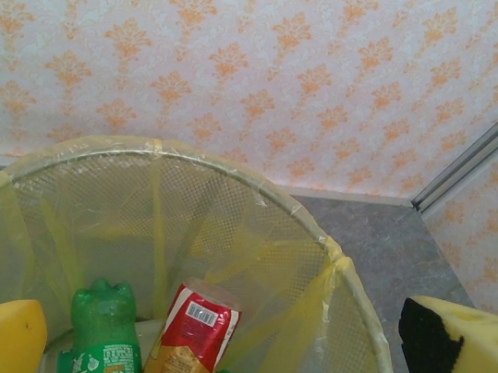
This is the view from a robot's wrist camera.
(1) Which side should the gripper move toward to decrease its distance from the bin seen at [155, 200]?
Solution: left
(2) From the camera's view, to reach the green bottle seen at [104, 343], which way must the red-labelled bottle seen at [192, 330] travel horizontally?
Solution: left
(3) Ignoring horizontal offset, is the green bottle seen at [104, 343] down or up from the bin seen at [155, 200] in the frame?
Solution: down
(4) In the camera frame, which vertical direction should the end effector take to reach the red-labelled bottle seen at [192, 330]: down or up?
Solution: down
